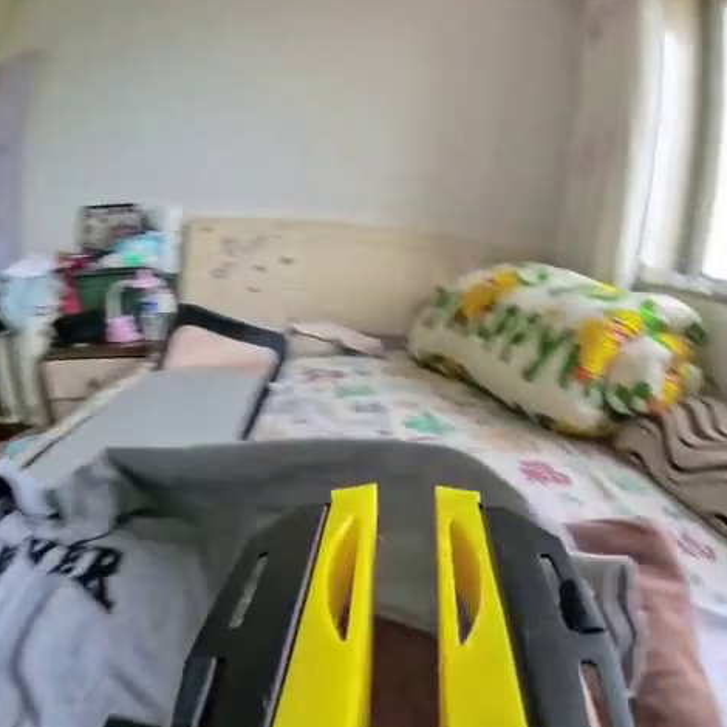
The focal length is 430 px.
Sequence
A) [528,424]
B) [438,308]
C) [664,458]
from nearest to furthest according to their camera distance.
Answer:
[664,458]
[528,424]
[438,308]

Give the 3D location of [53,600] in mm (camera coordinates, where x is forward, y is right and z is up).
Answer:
(450, -442, -284)

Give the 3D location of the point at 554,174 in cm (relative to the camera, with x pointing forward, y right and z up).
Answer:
(266.3, 119.7, 132.4)

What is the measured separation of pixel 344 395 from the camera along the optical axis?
1627mm

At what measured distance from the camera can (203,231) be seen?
2.61 m

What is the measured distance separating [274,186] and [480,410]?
1914 millimetres

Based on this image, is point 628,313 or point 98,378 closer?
point 628,313

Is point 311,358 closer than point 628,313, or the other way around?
point 628,313

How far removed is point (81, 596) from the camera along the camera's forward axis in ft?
1.53

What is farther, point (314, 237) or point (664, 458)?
point (314, 237)

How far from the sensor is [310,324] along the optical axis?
2.27m

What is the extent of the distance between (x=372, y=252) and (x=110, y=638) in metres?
2.52

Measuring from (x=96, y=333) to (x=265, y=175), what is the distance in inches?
52.14

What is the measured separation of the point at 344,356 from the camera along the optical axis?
2.25 m

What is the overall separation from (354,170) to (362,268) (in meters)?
0.61

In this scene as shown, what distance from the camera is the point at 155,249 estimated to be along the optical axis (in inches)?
94.44

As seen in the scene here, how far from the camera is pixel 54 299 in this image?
221.5cm

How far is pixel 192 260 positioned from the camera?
261.9cm

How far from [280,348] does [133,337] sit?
0.89 meters

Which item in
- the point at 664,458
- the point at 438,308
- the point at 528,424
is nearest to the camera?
the point at 664,458

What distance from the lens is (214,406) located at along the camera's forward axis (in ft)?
4.63

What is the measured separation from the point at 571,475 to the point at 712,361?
0.86 m

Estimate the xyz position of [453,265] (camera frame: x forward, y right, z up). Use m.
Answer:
(2.739, 0.552, 0.636)
